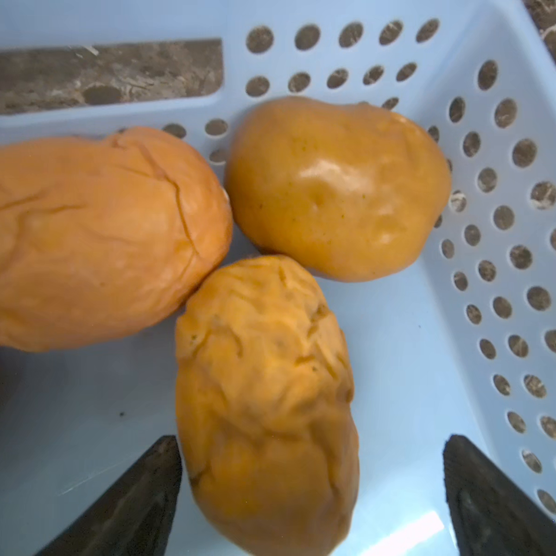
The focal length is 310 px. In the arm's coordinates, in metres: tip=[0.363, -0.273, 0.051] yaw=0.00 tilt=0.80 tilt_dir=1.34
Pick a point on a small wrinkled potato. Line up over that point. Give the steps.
Small wrinkled potato: at (265, 385)
Where the gripper would land: (313, 453)
Gap right in the picture: about -0.017 m
Gap up in the picture: about 0.019 m
Picture right, in the arm's axes = (cos(yaw), sin(yaw)) = (cos(0.00), sin(0.00)) = (1.000, 0.000)
Picture up, in the arm's axes = (-sin(yaw), cos(yaw)) = (0.000, 1.000)
Move = gap right * picture right + gap up * picture up = -0.017 * (1.000, 0.000) + 0.019 * (0.000, 1.000) = (-0.017, 0.019) m
Target = tip + move = (0.363, -0.273) + (-0.017, 0.019) = (0.346, -0.254) m
Length of the move = sqrt((-0.017)^2 + 0.019^2) = 0.025 m
Lined up before the move (within 0.02 m)? 0.025 >= 0.02, so no
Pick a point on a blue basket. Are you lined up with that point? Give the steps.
Blue basket: at (546, 288)
Where the gripper would land: (313, 453)
Gap right in the picture: about 0.072 m
Gap up in the picture: about 0.047 m
Picture right, in the arm's axes = (cos(yaw), sin(yaw)) = (cos(0.00), sin(0.00)) = (1.000, 0.000)
Picture up, in the arm's axes = (-sin(yaw), cos(yaw)) = (0.000, 1.000)
Move = gap right * picture right + gap up * picture up = 0.072 * (1.000, 0.000) + 0.047 * (0.000, 1.000) = (0.072, 0.047) m
Target = tip + move = (0.363, -0.273) + (0.072, 0.047) = (0.435, -0.226) m
Length of the move = sqrt(0.072^2 + 0.047^2) = 0.086 m
Lined up (within 0.02 m)? 0.086 >= 0.02, so no
